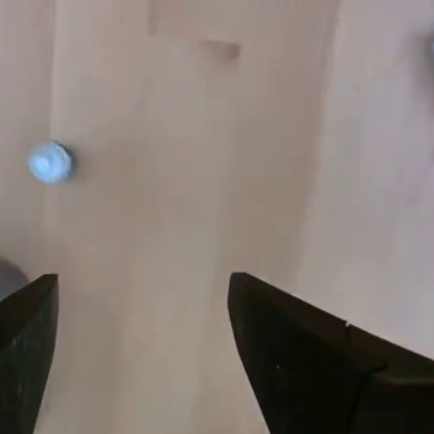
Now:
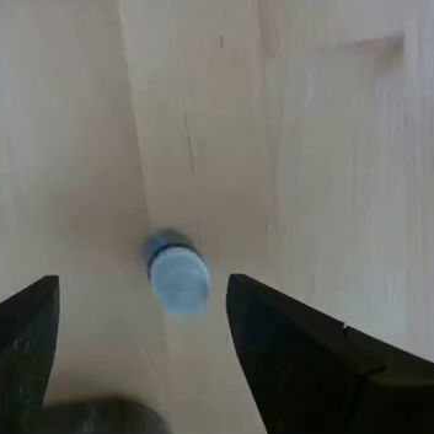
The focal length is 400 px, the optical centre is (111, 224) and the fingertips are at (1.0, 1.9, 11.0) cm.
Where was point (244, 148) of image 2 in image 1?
[122, 93]
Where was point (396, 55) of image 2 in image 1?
[233, 59]
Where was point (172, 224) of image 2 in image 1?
[63, 136]
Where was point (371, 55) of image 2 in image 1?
[217, 54]
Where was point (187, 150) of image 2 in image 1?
[84, 86]
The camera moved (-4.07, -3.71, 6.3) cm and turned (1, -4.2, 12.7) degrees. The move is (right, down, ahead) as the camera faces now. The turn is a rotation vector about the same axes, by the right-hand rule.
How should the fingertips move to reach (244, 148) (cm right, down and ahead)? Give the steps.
Same point in image 1: (122, 93)
Lens distortion: small
With the camera's turn undone = (122, 93) rotated by (-1, 4.2, -12.7) degrees = (123, 98)
Parallax in x = 123 - 244 = -121 px
Pixels from centre = 123 - 111 = 12 px
Depth = (focal length * move right - pixels from centre * move ahead) / parallax = (400 * (-4.07) - 12 * 6.3) / (-121) = (-1628 - 75.6) / (-121) = -1703.6 / (-121) = 14.1 cm
Right of the camera = (x - centre x) * depth / focal length = (244 - 111) * 14.1 / 400 = 4.7 cm
Down from the camera = (y - centre y) * depth / focal length = (148 - 224) * 14.1 / 400 = -2.7 cm
From the fingertips = (right, down, depth) - fingertips = (4.7, -2.7, 14.1) - (1.0, 1.9, 11.0) = (3.7, -4.6, 3.1) cm
Would the fingertips close on that exact spot? no
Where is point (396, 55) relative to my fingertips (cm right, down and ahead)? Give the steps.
Same point in image 1: (233, 59)
Lens distortion: small
With the camera's turn undone = (233, 59) rotated by (-1, 4.2, -12.7) degrees = (225, 37)
Parallax in x = 225 - 396 = -171 px
Pixels from centre = 225 - 111 = 114 px
Depth = (focal length * move right - pixels from centre * move ahead) / parallax = (400 * (-4.07) - 114 * 6.3) / (-171) = (-1628 - 718.2) / (-171) = -2346.2 / (-171) = 13.7 cm
Right of the camera ~ 9.9 cm
Down from the camera ~ -5.9 cm
From the fingertips = (right, down, depth) - fingertips = (9.9, -5.9, 13.7) - (1.0, 1.9, 11.0) = (8.9, -7.8, 2.7) cm
Would the fingertips close on that exact spot? no
